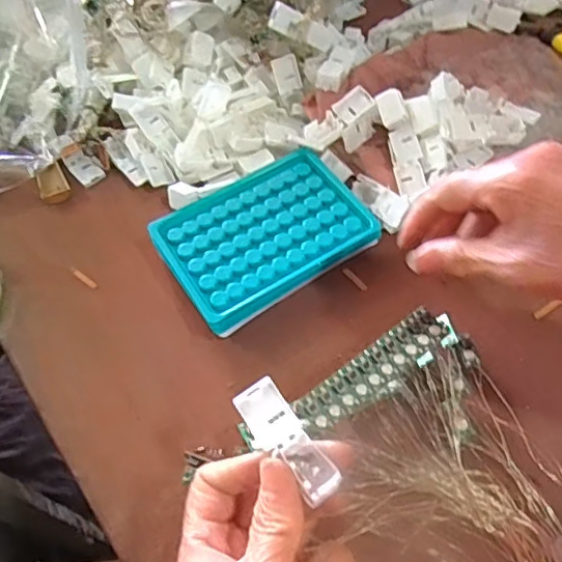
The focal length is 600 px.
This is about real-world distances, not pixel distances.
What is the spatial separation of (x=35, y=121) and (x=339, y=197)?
10.35 inches

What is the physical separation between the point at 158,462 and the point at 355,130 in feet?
0.891

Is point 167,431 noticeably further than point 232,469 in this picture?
Yes

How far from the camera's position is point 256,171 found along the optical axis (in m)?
0.439

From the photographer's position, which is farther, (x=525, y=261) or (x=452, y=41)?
(x=452, y=41)

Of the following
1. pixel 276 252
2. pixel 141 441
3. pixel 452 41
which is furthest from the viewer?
pixel 452 41

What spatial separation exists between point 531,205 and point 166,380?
23.7 cm

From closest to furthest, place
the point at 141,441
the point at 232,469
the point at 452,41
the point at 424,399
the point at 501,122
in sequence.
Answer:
the point at 232,469
the point at 424,399
the point at 141,441
the point at 501,122
the point at 452,41

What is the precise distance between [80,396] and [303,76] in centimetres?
29.5

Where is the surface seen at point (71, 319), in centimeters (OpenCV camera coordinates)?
(-14.3, 2.6, 40.8)

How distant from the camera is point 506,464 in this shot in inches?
12.59

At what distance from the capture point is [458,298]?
0.383 m

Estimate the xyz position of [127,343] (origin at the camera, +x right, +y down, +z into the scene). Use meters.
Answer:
(-0.101, 0.041, 0.396)

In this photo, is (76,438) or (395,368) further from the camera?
(76,438)

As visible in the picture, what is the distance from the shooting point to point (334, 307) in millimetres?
398

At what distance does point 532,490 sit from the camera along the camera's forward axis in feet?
1.031

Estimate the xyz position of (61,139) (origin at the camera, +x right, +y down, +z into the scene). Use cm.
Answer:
(-18.0, -11.6, 49.2)

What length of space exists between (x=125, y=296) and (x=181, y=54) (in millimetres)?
208

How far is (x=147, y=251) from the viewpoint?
0.435m

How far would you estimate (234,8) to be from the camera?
45.5 centimetres

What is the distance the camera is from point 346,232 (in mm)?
402

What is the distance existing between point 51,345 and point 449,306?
26.2cm

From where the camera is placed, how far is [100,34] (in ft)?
1.587
